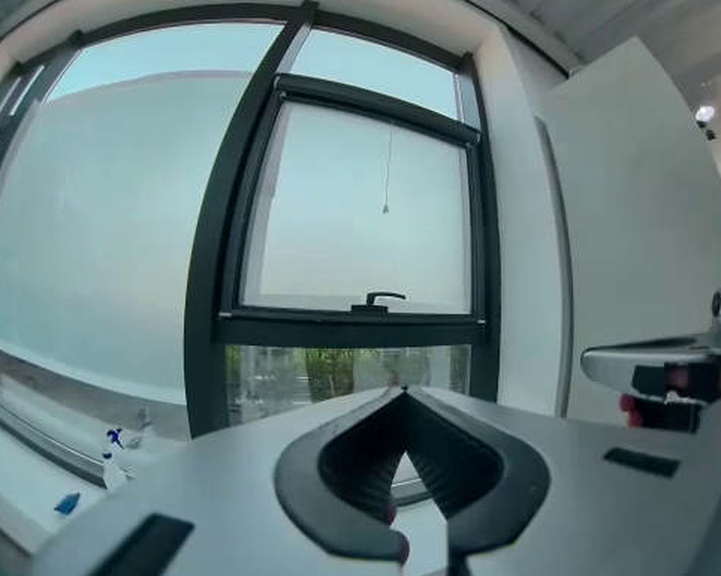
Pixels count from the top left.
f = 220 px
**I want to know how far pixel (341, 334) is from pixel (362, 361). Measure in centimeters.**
Approx. 15.0 cm.

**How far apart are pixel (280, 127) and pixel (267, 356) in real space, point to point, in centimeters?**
Approx. 76.8 cm.

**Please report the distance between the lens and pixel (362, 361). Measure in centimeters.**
Approx. 73.2 cm.

